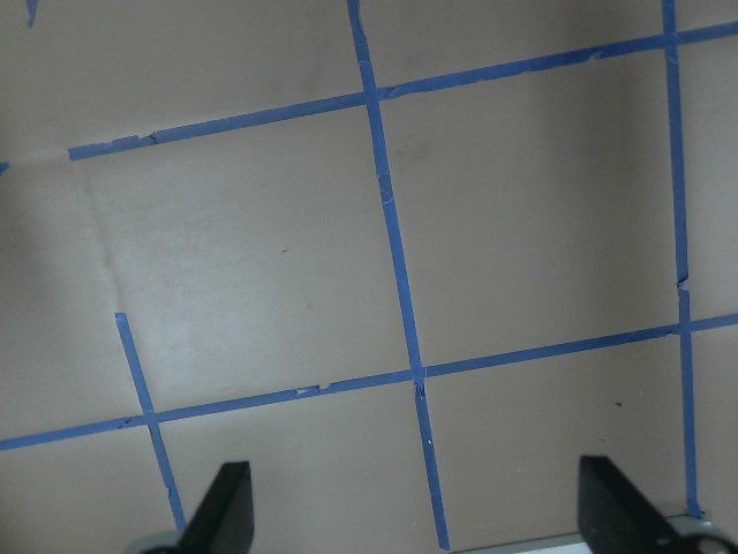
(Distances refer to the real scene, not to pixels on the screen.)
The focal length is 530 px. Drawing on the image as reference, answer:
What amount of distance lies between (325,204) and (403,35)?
145mm

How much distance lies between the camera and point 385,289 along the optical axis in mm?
459

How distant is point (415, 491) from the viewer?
504 mm

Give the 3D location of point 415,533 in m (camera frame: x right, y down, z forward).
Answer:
(0.039, 0.252, 0.515)

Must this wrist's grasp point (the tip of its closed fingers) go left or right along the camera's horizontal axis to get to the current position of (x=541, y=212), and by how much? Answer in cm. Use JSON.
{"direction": "right", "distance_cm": 12.8}

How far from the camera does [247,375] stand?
47.6 cm

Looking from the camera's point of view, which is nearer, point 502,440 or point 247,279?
point 247,279

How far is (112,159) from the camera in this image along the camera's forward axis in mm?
433

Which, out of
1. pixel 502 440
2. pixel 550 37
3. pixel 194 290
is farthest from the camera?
pixel 502 440

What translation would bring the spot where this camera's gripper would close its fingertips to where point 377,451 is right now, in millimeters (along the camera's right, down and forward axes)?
(-9, 105, 335)

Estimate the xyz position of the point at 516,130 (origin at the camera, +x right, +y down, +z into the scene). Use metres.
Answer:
(0.113, -0.115, 0.430)

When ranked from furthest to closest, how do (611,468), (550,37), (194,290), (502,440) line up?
(502,440)
(194,290)
(550,37)
(611,468)

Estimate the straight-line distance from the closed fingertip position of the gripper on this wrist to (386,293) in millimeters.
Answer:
303

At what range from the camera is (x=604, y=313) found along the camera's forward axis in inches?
18.32

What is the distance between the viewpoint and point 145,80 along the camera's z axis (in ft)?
1.38

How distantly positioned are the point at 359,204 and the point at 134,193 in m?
0.18

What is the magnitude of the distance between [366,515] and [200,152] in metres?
0.36

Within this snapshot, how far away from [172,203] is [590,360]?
386mm

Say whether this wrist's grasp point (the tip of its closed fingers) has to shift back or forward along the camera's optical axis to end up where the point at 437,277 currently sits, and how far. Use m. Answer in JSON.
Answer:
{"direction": "forward", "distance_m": 0.297}

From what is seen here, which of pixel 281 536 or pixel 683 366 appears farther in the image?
pixel 281 536

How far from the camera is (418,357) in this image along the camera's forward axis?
47.4 cm

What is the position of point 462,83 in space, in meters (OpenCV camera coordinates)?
(0.069, -0.150, 0.421)

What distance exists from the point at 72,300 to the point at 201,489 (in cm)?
21.0

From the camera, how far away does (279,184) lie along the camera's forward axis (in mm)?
438

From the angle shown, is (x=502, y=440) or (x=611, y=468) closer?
(x=611, y=468)

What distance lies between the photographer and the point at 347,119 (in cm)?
42.7

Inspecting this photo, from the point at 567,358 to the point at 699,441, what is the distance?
0.15 m
